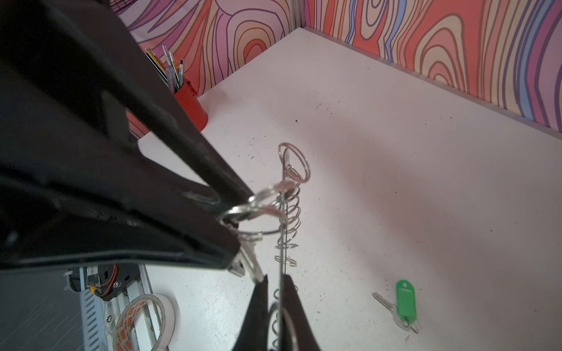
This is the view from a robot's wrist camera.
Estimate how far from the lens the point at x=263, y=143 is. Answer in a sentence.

I'd estimate 47.0 centimeters.

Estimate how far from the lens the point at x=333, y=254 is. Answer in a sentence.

I'd estimate 32.8 centimeters.

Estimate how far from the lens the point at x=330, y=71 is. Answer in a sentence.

I'd estimate 54.3 centimeters.

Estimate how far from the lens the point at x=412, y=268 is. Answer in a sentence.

I'd estimate 29.7 centimeters.

